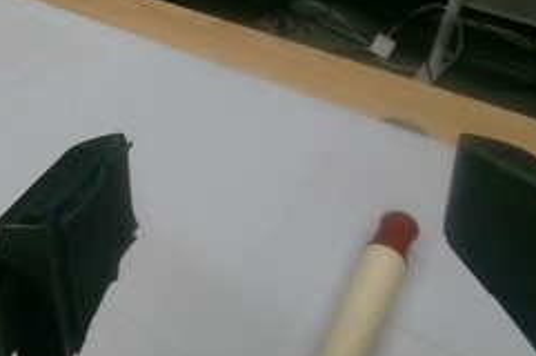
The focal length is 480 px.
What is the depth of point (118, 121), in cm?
34.7
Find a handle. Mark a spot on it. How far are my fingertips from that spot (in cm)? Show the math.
Where the fingertips would meet: at (288, 188), depth ≈ 11.2 cm
Handle: at (359, 319), depth ≈ 21.8 cm
Ahead = object depth - fingertip depth = 21.8 - 11.2 = 10.6 cm
Right of the fingertips ≈ 4.1 cm
Down from the fingertips ≈ 6.7 cm
Total distance = sqrt(ahead^2 + right^2 + down^2) = sqrt(10.6^2 + 4.1^2 + 6.7^2) = 13.2 cm
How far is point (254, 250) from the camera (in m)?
0.268
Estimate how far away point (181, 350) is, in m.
0.225
